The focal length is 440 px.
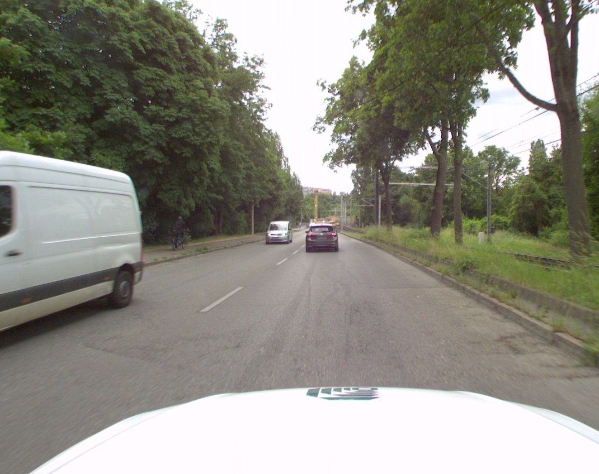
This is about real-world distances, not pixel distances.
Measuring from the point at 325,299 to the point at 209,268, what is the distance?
7.87m

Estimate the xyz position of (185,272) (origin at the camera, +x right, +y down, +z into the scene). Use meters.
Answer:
(-3.64, 1.12, 14.68)

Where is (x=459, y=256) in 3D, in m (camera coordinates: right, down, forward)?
(4.36, 0.51, 11.49)

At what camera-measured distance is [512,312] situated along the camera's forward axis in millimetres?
6603

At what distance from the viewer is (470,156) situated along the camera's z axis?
61303mm

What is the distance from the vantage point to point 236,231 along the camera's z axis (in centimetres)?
4792

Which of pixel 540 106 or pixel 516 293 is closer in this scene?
pixel 516 293

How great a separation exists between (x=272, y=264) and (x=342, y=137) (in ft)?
54.9

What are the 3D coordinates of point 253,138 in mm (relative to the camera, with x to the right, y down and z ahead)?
(-4314, -9560, 43104)

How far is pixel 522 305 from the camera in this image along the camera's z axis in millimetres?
6592

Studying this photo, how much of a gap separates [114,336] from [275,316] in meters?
2.34

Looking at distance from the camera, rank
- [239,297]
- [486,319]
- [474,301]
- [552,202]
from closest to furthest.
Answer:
[486,319], [474,301], [239,297], [552,202]

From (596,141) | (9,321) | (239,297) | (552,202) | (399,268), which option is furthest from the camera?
(552,202)

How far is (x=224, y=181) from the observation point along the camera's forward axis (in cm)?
3424

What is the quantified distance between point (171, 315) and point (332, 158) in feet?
81.8

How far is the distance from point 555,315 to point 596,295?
0.54 meters

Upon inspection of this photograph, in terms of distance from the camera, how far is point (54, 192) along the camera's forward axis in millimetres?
6847

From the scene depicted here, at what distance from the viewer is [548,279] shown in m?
6.72

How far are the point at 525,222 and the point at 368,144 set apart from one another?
24.0 metres

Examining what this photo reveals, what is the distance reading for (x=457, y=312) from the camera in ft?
23.4

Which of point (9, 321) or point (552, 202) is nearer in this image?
point (9, 321)

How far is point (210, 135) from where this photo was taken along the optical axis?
2411 cm

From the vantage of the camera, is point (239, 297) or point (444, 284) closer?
point (239, 297)
